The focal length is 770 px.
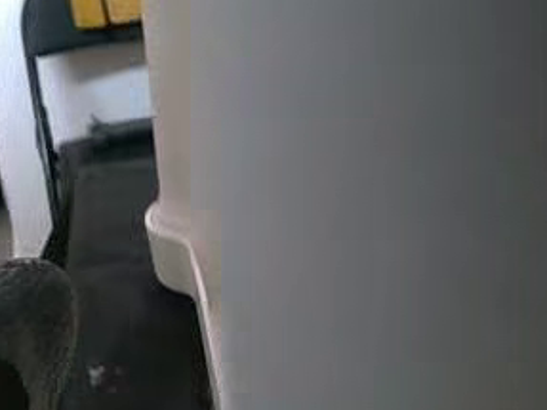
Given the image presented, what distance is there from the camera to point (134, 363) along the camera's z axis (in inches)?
14.42

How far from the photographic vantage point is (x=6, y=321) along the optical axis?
3.11 inches

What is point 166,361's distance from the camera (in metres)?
0.366

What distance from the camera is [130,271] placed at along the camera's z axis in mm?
443

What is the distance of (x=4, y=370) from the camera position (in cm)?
7.6

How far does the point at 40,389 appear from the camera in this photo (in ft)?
0.267

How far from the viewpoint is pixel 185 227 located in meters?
0.394

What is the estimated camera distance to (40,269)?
0.305ft
